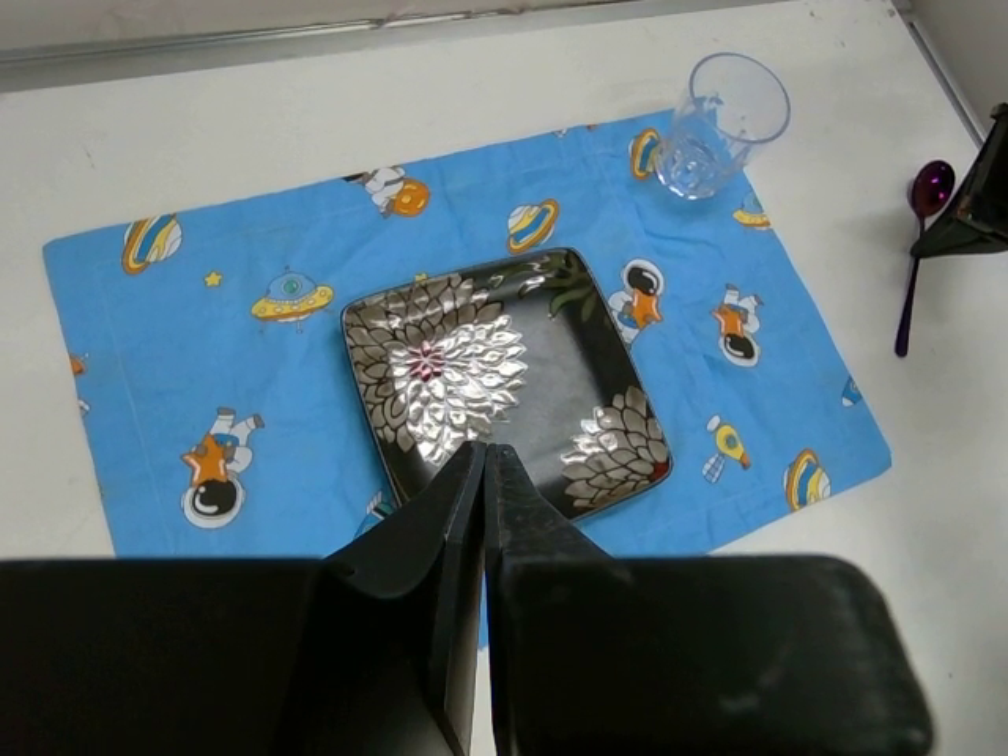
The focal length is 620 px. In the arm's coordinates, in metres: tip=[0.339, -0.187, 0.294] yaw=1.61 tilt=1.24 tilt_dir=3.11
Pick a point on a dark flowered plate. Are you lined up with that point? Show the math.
Dark flowered plate: pixel (506, 353)
Where the gripper would land, going straight down: (421, 552)
Gap right in the picture ≈ 0.057 m
Gap up in the picture ≈ 0.141 m
Picture right, in the arm's axes = (cos(yaw), sin(yaw)) = (cos(1.61), sin(1.61)) = (-0.039, 0.999)
Picture up, in the arm's axes = (-sin(yaw), cos(yaw)) = (-0.999, -0.039)
Move = gap right × picture right + gap up × picture up = 0.057 × (-0.039, 0.999) + 0.141 × (-0.999, -0.039) = (-0.143, 0.051) m
Target = tip + move = (0.339, -0.187) + (-0.143, 0.051) = (0.196, -0.136) m
Distance to move = √((-0.143)² + 0.051²) = 0.152 m
Lined up (within 0.02 m)? 0.152 ≥ 0.02, so no
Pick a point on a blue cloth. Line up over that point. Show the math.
Blue cloth: pixel (200, 314)
Where the gripper would land, going straight down: (421, 552)
Gap right in the picture ≈ -0.159 m
Gap up in the picture ≈ 0.158 m
Picture right, in the arm's axes = (cos(yaw), sin(yaw)) = (cos(1.61), sin(1.61)) = (-0.039, 0.999)
Picture up, in the arm's axes = (-sin(yaw), cos(yaw)) = (-0.999, -0.039)
Move = gap right × picture right + gap up × picture up = -0.159 × (-0.039, 0.999) + 0.158 × (-0.999, -0.039) = (-0.152, -0.165) m
Target = tip + move = (0.339, -0.187) + (-0.152, -0.165) = (0.187, -0.352) m
Distance to move = √((-0.152)² + (-0.165)²) = 0.224 m
Lined up before the move (within 0.02 m)? 0.224 ≥ 0.02, so no
